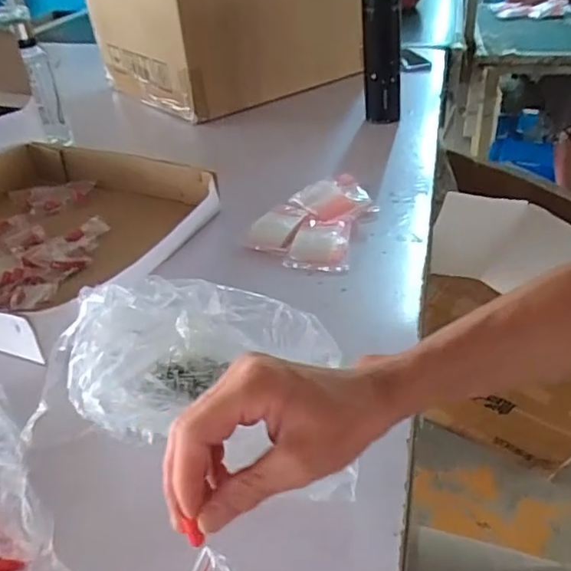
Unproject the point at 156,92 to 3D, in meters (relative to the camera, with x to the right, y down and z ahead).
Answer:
(-0.267, -0.403, 1.205)

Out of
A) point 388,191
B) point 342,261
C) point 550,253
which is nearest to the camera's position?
point 342,261

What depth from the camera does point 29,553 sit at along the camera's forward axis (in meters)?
0.39

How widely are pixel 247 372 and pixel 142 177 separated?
61.9cm

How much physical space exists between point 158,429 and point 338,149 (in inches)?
37.17

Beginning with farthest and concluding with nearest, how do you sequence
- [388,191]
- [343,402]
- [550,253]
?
[550,253] > [388,191] > [343,402]

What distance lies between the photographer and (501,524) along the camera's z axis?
120.1cm

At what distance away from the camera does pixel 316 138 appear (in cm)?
120.3

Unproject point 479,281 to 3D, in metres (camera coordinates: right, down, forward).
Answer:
(0.357, -0.007, 1.021)

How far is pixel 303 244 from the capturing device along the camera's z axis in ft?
2.29

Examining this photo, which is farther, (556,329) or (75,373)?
(75,373)

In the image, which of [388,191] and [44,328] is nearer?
[44,328]

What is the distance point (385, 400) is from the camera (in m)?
0.33

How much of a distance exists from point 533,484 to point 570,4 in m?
1.56

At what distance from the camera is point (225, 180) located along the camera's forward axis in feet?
4.32

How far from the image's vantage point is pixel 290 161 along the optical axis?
1263 millimetres

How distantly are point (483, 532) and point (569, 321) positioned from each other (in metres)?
1.00

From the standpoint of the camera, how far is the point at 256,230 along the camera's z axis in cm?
71.7

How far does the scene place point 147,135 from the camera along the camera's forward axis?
4.545 ft

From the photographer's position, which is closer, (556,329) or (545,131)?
(556,329)

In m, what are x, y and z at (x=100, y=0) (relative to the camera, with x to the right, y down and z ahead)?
(-0.376, -0.582, 1.188)

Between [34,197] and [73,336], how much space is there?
446 millimetres

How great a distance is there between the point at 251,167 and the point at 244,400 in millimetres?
1036
